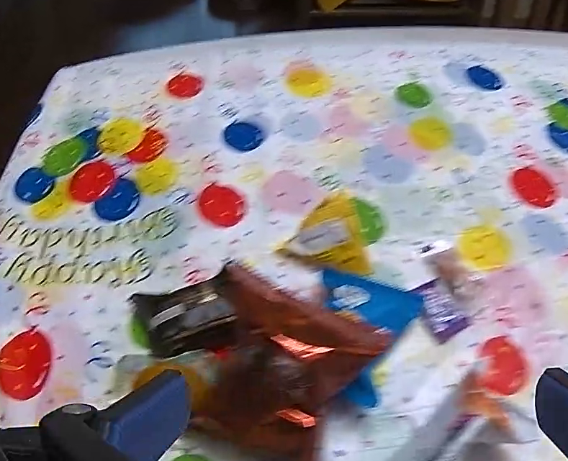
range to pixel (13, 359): 32.8 cm.
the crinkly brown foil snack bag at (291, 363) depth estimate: 25.1 cm.
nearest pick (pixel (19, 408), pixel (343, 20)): Pixel (19, 408).
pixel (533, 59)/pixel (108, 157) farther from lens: Pixel (533, 59).
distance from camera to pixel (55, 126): 50.3 cm.
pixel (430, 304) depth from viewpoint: 34.3 cm.
